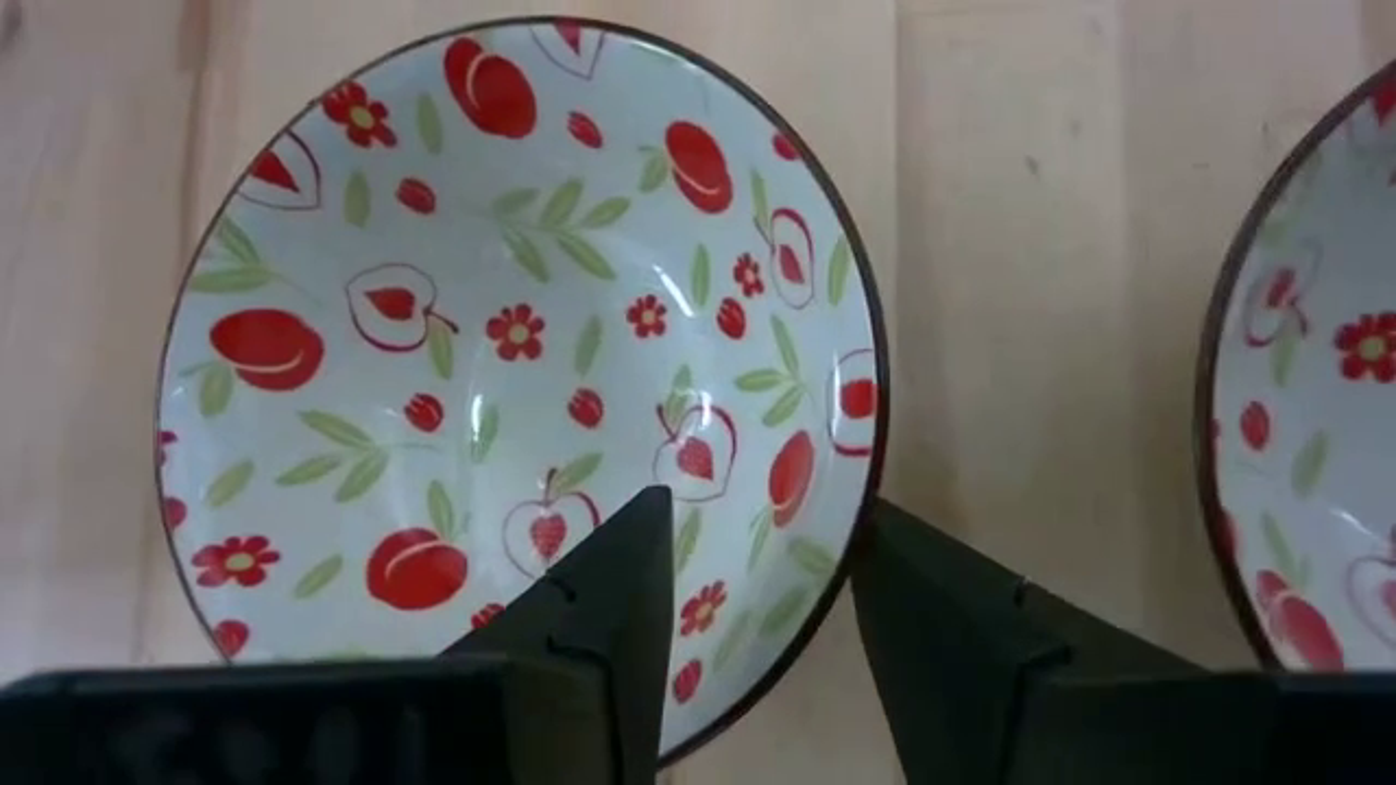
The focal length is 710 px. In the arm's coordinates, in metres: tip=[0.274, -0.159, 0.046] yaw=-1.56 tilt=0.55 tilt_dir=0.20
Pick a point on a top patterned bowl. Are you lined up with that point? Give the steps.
Top patterned bowl: pixel (526, 315)
Going straight down, the gripper lands at: (779, 527)
Gap right in the picture ≈ -0.056 m
Gap up in the picture ≈ 0.049 m
Picture right, in the arm's axes = (cos(yaw), sin(yaw)) = (cos(-1.56), sin(-1.56)) = (0.011, -1.000)
Picture up, in the arm's axes = (-sin(yaw), cos(yaw)) = (1.000, 0.011)
Move = gap right * picture right + gap up * picture up = -0.056 * (0.011, -1.000) + 0.049 * (1.000, 0.011) = (0.048, 0.057) m
Goal = tip + move = (0.274, -0.159) + (0.048, 0.057) = (0.322, -0.102) m
Length of the move = sqrt(0.048^2 + 0.057^2) = 0.075 m
Lined up (within 0.02 m)? 0.075 >= 0.02, so no
